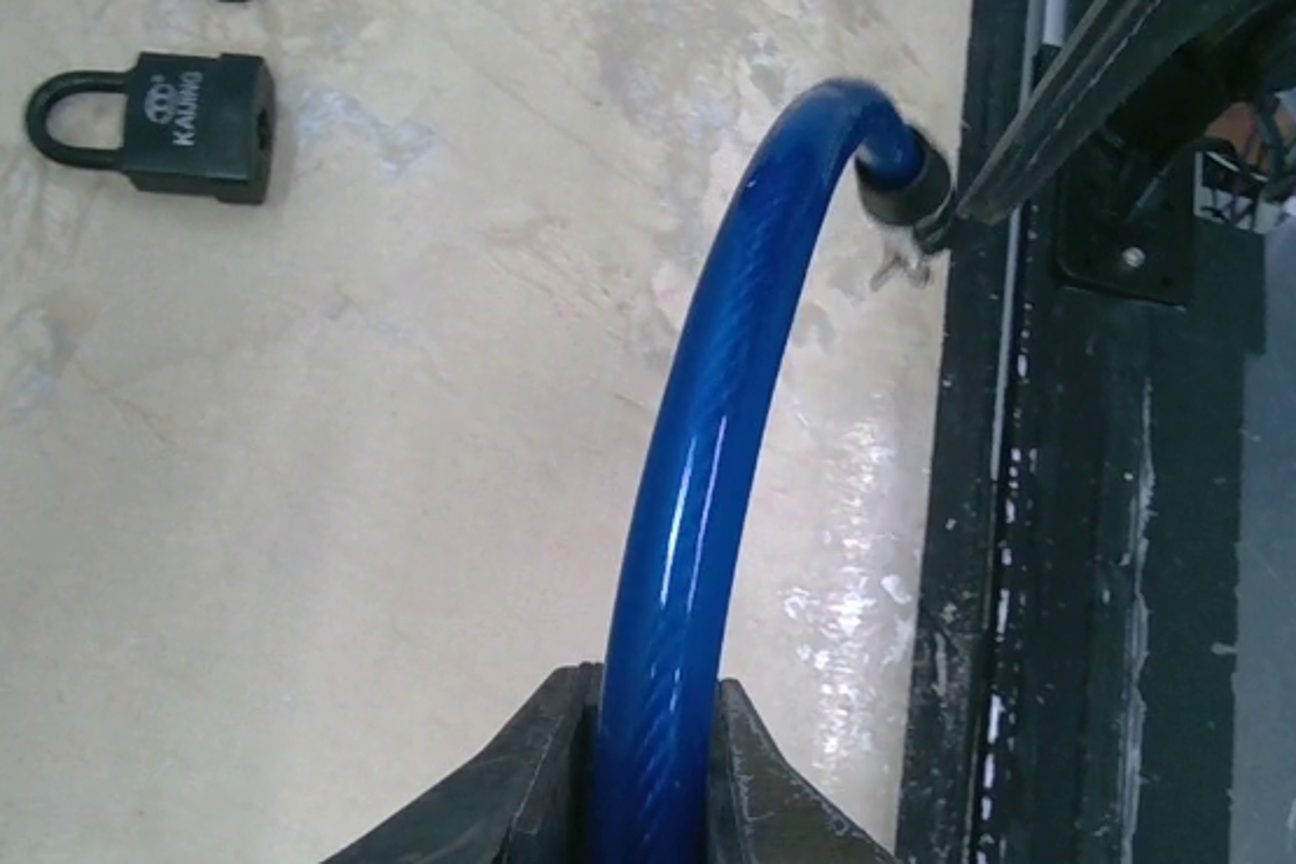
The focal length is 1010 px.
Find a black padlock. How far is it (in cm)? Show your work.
Location: (197, 148)
Endpoints: (26, 109), (270, 131)
Size in pixels = sqrt((270 - 26)^2 + (131 - 109)^2) = 245 px
True size ≈ 9.1 cm
Distance = focal length * true size / size in pixels = 1010 * 9.1 / 245 = 37.5 cm
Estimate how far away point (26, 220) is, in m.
0.386
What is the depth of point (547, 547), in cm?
40.0
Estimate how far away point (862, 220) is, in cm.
46.1
